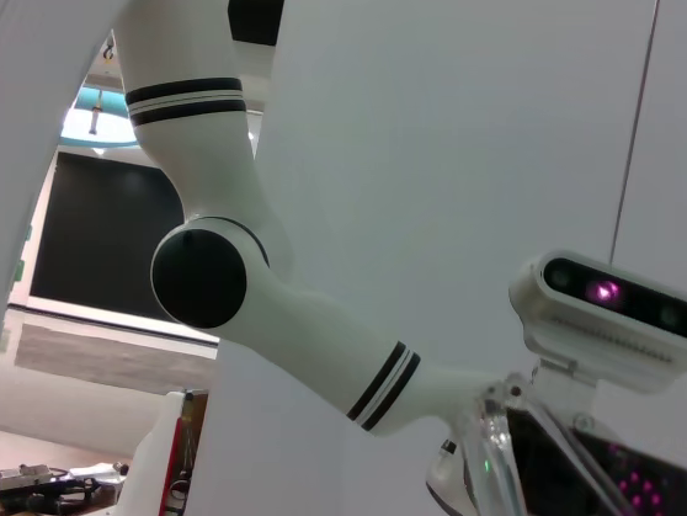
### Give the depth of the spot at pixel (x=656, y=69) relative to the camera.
776 millimeters

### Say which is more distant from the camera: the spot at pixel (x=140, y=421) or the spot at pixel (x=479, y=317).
the spot at pixel (x=140, y=421)

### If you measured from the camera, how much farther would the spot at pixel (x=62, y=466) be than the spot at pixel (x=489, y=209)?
2666 millimeters

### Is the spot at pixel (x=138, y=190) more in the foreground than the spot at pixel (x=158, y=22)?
no

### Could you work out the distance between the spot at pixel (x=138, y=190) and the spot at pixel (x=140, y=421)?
1735 millimeters

